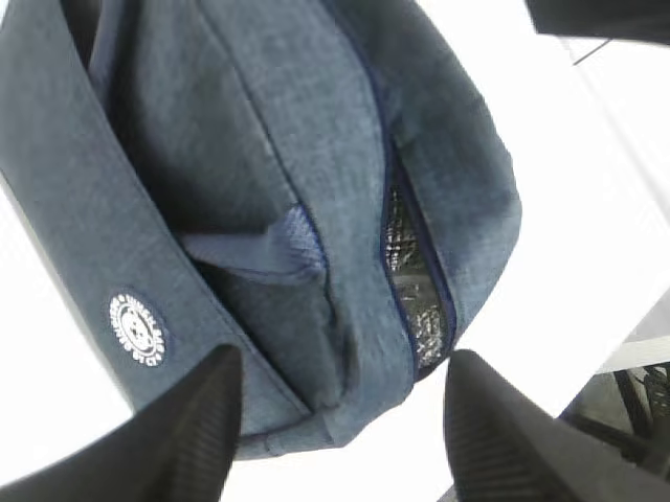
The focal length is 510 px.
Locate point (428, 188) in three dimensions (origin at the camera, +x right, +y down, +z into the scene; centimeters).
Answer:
(3.8, -1.9, 21.1)

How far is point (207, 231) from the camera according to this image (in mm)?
174

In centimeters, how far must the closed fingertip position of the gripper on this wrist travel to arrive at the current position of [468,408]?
3.0

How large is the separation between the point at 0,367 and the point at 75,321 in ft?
0.120

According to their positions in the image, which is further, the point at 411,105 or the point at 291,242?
the point at 411,105

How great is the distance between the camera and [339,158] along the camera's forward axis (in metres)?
0.145

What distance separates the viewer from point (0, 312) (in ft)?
0.810

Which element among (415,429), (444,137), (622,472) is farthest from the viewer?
(415,429)

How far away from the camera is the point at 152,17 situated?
150mm

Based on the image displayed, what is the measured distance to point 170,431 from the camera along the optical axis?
7.9 centimetres

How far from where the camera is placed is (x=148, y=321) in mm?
208

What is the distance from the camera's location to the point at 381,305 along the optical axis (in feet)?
0.554

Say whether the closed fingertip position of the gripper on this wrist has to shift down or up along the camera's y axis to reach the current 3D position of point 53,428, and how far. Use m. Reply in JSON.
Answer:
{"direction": "down", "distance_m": 0.056}

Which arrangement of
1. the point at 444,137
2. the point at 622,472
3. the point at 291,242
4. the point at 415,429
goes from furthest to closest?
the point at 415,429
the point at 444,137
the point at 291,242
the point at 622,472

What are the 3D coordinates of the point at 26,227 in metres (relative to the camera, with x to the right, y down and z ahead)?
(-0.155, -0.003, 0.262)

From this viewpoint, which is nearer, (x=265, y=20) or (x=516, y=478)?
(x=516, y=478)

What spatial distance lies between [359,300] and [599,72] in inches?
21.88

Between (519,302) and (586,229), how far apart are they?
136mm

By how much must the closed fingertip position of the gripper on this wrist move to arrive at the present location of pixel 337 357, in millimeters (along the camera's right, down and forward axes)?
(-2, 4, 44)

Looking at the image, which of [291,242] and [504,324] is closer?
[291,242]

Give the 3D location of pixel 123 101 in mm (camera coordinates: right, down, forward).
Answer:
(-71, -45, 175)

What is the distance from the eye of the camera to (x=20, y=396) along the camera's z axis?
9.51 inches

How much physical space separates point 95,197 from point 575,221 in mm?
440

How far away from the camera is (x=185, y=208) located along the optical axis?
17.6 centimetres

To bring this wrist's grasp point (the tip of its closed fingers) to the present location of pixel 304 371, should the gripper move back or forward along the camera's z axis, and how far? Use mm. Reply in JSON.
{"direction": "forward", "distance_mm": 57}

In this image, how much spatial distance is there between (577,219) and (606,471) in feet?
1.558
